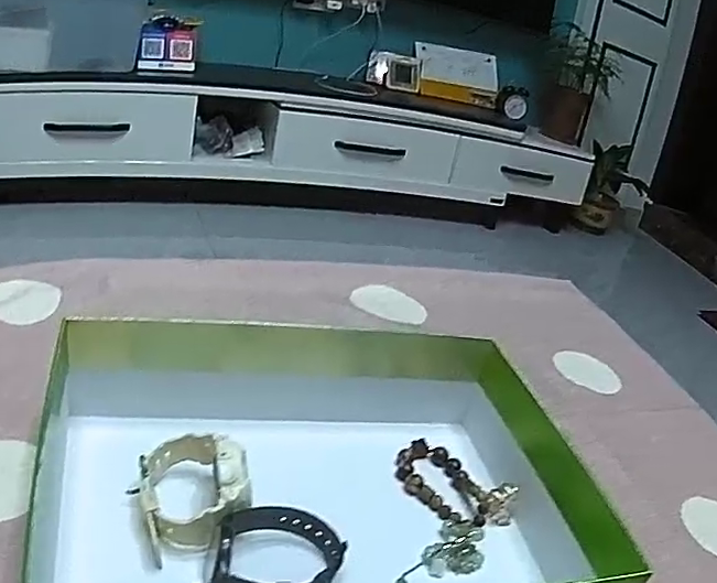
Quick one: depth of the surface at (445, 240)?
84.5 inches
The surface at (253, 514) and the surface at (140, 137): which one is nearer to the camera?
The surface at (253, 514)
Along the viewing direction, how far away is the surface at (245, 506)?
12.7 inches
what is distance of the surface at (456, 138) to the camera
84.0 inches
What's the z-distance of the surface at (437, 565) from the camera?
13.6 inches
